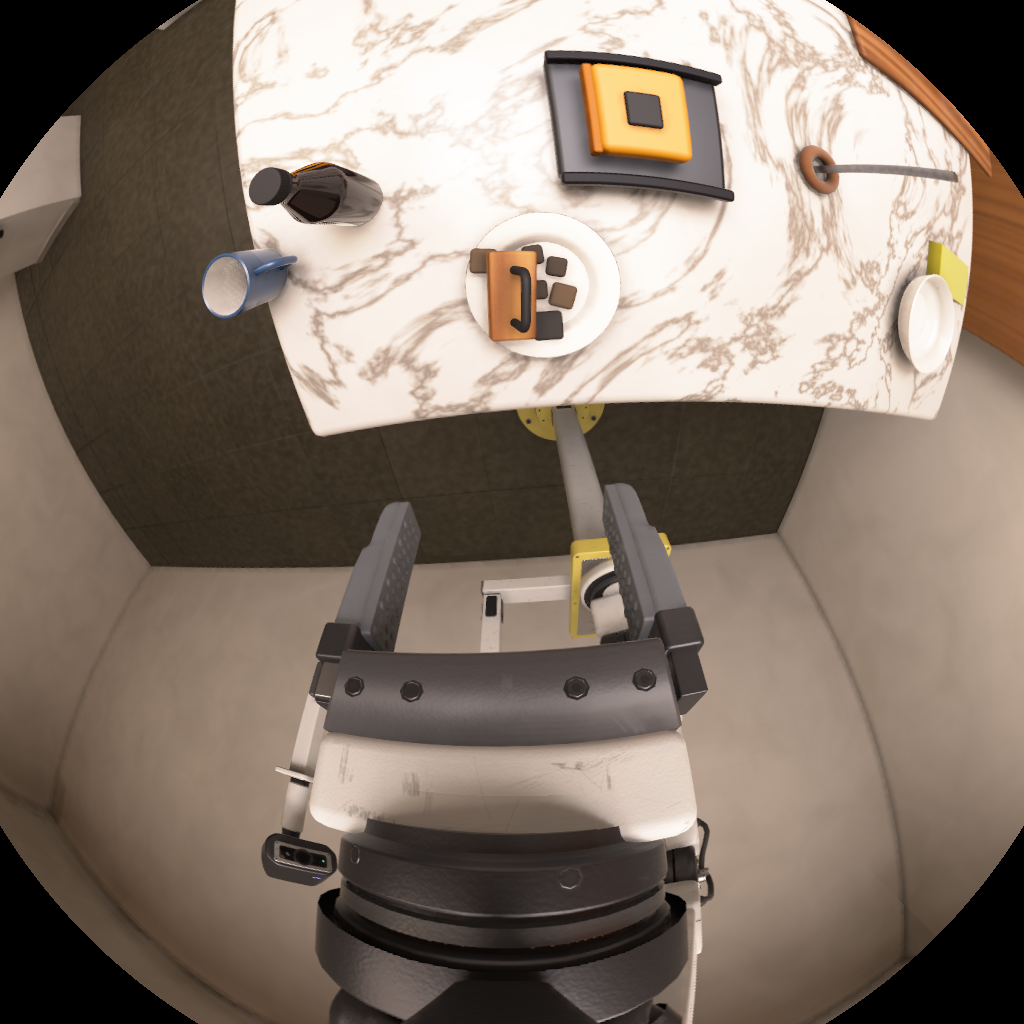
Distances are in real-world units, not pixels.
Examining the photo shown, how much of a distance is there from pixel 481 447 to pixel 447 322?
1186 mm

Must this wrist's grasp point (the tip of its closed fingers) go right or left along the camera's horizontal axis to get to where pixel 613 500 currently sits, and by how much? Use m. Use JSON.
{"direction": "right", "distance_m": 0.035}

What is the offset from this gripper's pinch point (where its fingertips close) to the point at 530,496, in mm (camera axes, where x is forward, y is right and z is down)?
(1631, 92, -75)

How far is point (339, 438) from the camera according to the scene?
5.037 ft

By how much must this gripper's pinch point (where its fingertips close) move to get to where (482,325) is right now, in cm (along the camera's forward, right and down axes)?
(25.6, -3.3, -21.9)

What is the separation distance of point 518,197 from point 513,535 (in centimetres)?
170.8

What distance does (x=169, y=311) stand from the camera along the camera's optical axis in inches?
39.10

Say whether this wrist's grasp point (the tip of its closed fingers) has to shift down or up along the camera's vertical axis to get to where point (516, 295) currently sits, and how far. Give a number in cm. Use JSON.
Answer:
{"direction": "up", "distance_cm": 23.1}

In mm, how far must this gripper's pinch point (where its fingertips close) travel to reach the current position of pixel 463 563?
1985

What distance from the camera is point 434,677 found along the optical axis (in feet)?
0.21

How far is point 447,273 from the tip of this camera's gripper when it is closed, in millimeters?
366

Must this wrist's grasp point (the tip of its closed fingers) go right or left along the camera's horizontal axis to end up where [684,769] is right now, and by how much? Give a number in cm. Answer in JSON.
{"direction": "right", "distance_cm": 3.0}

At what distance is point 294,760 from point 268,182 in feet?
2.12

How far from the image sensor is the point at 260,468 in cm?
163.1

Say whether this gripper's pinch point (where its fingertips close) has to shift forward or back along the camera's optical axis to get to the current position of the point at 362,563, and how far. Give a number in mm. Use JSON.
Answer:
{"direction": "back", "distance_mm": 26}

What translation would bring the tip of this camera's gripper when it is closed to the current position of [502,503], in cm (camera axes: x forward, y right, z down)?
(166.0, -4.5, -4.1)

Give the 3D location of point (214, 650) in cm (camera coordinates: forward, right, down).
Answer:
(165.1, -191.1, 89.0)

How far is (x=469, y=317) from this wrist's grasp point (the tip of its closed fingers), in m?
0.36

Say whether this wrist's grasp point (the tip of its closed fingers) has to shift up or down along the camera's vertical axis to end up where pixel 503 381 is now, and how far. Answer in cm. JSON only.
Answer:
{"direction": "up", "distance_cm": 16.9}

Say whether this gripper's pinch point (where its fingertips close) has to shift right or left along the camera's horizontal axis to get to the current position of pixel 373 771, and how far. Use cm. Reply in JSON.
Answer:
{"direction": "left", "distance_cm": 2.3}
